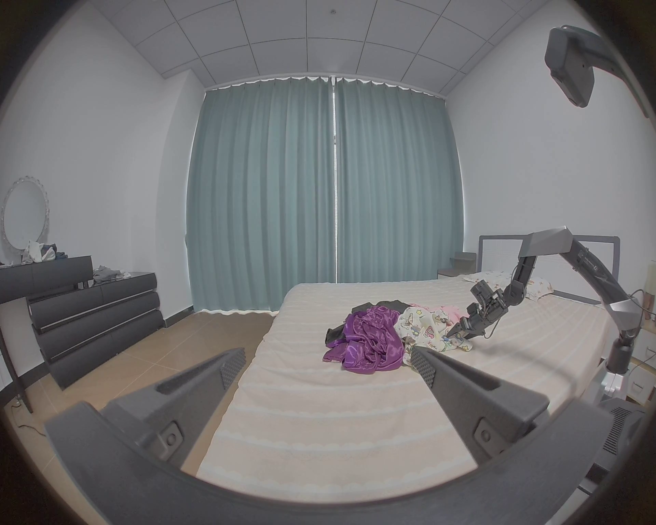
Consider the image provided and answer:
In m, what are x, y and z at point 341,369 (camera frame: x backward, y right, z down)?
(-0.439, 0.040, 0.295)

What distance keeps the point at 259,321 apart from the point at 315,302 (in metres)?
1.011

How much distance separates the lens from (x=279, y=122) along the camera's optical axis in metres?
1.618

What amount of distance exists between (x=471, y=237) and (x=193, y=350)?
9.793 ft

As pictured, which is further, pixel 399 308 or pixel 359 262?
pixel 359 262

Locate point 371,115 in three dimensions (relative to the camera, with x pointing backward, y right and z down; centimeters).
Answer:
(-166.3, 53.1, -170.9)

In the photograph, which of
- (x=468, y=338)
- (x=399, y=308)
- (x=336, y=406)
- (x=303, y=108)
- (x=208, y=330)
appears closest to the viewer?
(x=336, y=406)

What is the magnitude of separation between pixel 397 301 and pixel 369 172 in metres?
1.513

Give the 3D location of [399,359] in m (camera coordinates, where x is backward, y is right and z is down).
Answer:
(-0.429, 0.202, 0.269)

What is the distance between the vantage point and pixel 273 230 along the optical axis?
1.753m

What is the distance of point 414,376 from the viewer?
38.1 centimetres

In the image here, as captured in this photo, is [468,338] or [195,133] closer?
[468,338]

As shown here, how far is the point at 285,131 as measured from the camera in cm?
163.3

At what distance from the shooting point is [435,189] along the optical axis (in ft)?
5.893

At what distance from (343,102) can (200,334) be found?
288.0 centimetres

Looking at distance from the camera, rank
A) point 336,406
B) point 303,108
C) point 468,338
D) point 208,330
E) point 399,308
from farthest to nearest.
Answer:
point 303,108 > point 208,330 > point 399,308 > point 468,338 > point 336,406

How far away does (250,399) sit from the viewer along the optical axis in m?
0.316

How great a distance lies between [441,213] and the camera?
1.837 metres

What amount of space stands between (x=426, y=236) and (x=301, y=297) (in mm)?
1585

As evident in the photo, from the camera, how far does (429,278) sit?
1.911 metres

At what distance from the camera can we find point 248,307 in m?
1.883

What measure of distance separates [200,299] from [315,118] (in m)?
2.453
